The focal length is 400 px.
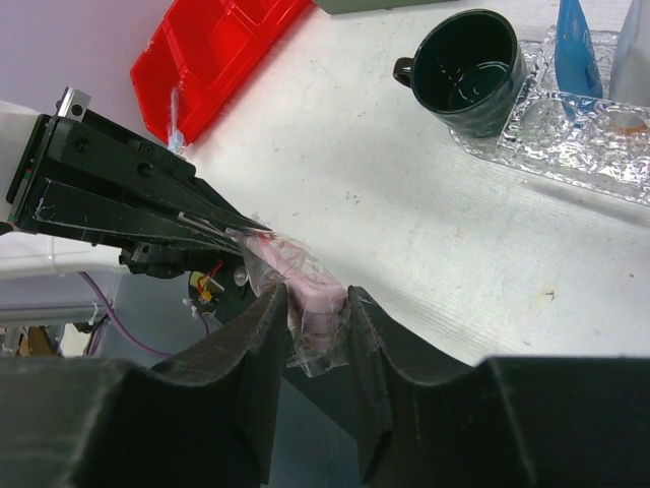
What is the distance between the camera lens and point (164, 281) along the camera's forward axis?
72.6 cm

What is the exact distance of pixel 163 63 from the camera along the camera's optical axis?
27.62 inches

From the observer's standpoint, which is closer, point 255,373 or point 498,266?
point 255,373

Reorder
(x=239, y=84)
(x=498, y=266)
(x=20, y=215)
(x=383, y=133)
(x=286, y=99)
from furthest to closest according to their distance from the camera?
(x=239, y=84), (x=286, y=99), (x=383, y=133), (x=498, y=266), (x=20, y=215)

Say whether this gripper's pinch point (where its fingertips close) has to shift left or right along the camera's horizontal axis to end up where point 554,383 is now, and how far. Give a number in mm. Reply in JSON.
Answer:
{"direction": "right", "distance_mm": 22}

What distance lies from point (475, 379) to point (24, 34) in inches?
30.91

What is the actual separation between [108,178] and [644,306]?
1.283 ft

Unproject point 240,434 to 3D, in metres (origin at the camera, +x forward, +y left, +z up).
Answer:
(0.066, 0.014, -0.032)

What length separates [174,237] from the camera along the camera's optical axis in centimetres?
23.0

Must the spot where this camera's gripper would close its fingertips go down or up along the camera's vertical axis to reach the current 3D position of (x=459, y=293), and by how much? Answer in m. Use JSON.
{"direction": "down", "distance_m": 0.033}

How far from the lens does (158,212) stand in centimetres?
22.9

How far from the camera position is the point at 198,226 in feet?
0.774

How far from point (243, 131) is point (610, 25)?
0.471 metres

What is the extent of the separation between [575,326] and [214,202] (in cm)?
31.5

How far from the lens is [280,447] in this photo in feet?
1.745

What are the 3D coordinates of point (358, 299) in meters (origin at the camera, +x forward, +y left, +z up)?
(0.125, -0.011, -0.018)

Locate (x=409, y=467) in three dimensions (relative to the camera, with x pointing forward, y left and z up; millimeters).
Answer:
(58, -13, -33)

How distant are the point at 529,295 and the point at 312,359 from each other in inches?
11.16

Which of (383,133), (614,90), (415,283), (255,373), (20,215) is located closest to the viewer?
(255,373)

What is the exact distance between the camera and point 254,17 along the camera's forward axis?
58.3cm

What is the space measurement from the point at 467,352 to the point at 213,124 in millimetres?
531

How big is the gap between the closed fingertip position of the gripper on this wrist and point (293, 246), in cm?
6.4

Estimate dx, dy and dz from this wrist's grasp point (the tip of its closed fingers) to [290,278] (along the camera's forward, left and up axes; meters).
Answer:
(0.023, 0.011, 0.004)

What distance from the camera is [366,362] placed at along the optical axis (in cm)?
8.6

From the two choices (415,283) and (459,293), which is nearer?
(459,293)

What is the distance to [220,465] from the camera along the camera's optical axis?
63 millimetres

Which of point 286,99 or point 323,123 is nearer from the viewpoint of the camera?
point 323,123
